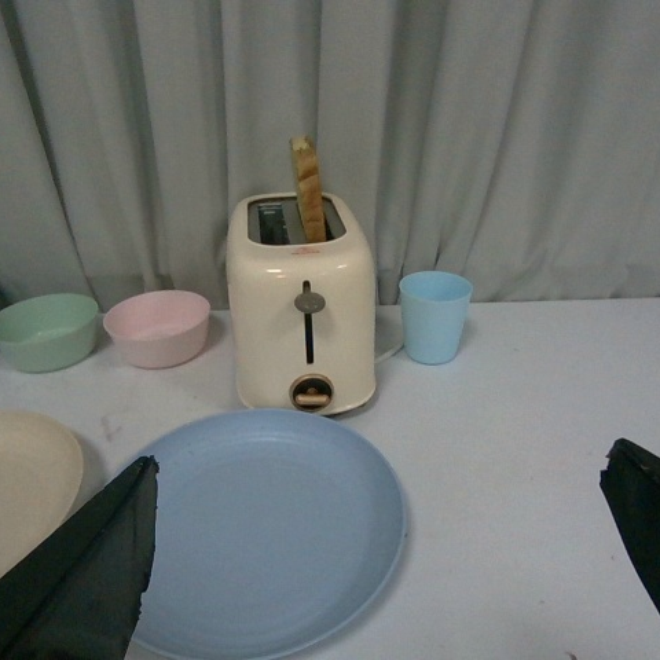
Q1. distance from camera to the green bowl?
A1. 25.9 inches

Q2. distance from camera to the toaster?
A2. 17.2 inches

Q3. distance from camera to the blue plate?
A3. 15.9 inches

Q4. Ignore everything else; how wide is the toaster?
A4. 4.9 inches

